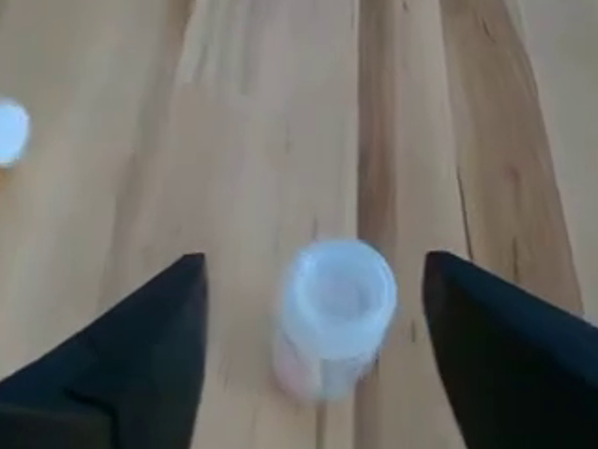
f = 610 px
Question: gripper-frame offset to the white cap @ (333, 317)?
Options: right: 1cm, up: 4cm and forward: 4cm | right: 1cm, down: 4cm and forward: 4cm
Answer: right: 1cm, down: 4cm and forward: 4cm

